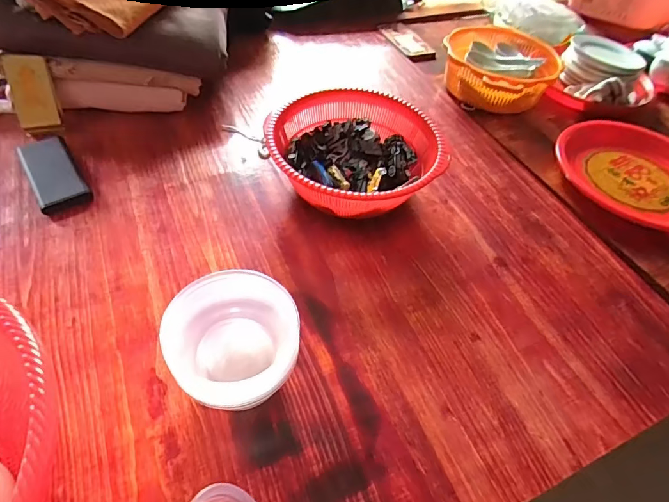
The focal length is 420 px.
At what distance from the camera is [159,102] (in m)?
0.707

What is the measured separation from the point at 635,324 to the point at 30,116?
0.891m

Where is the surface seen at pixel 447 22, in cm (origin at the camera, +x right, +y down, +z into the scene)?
(28.0, -56.7, 105.1)

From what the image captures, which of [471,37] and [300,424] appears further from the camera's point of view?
[471,37]

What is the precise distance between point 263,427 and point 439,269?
0.287 m

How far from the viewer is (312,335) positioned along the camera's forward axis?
0.477m

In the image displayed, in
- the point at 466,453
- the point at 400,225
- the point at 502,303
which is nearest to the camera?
the point at 466,453

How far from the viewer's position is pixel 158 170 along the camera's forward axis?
2.058 ft

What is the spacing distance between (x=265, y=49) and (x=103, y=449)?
797mm

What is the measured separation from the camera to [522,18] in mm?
977

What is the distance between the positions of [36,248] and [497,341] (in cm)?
56.8

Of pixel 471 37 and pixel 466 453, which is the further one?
pixel 471 37

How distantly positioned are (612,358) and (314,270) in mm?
362

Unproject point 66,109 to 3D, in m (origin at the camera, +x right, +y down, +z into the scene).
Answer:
(-0.435, -0.228, 0.687)

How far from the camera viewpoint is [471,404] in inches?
17.37

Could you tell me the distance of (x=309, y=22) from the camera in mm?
985

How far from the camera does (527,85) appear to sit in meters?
0.725

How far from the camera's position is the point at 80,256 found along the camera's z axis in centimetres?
52.0

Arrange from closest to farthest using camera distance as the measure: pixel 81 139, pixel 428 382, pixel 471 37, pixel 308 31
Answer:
pixel 428 382 < pixel 81 139 < pixel 471 37 < pixel 308 31

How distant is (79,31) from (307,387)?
59.4 centimetres

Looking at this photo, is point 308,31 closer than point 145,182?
No

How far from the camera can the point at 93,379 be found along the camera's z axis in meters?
0.426

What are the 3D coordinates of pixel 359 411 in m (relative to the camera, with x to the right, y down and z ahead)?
(0.025, 0.162, 0.428)
